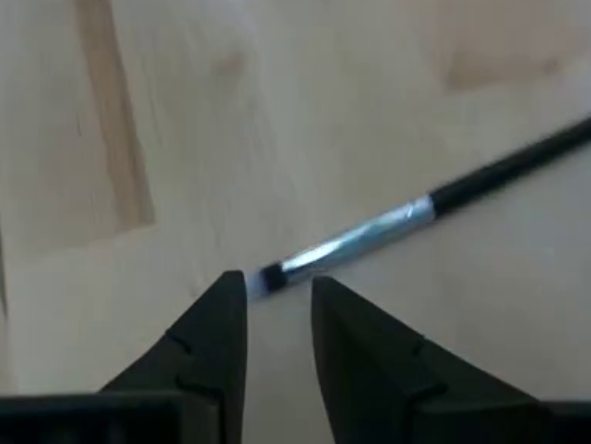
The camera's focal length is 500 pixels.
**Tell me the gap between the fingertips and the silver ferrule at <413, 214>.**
1.6 in.

